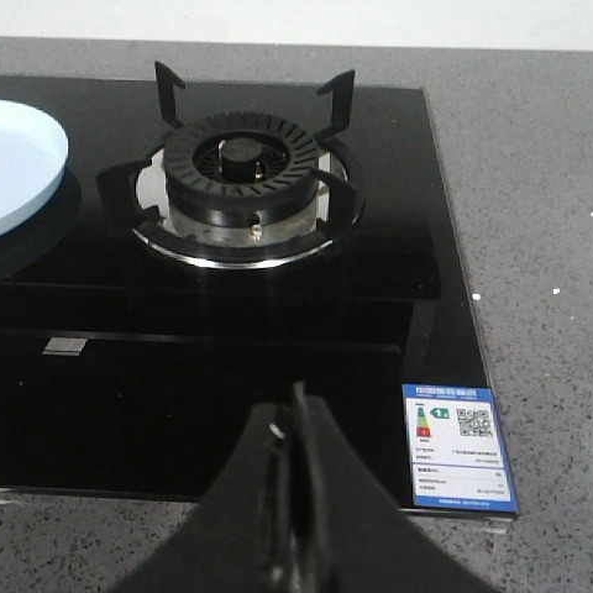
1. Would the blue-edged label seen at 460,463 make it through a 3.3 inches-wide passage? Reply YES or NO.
YES
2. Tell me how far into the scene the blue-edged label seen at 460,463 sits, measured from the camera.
11.4 inches
